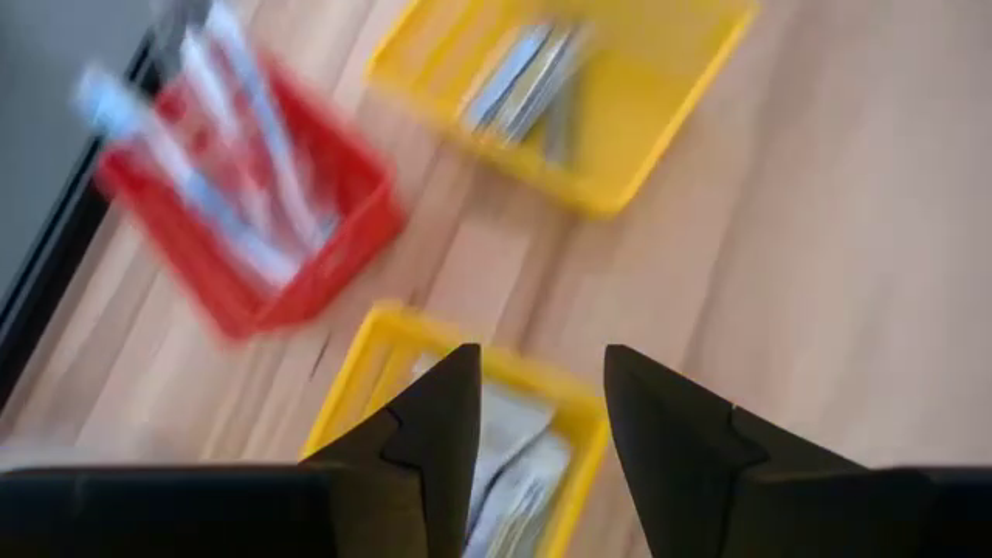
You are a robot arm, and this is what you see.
If a rail moved the gripper sideways until it reached the toothbrush seen at <112, 107>, would it carry the gripper left or right in the camera image?

left

Someone facing the camera is told to glance toward the toothbrush seen at <112, 107>. With 12 o'clock straight ahead, should they glance nearer 9 o'clock or 3 o'clock?

3 o'clock

From the viewpoint of someone looking out from the camera, is the red bin seen at <250, 310> on their right or left?

left

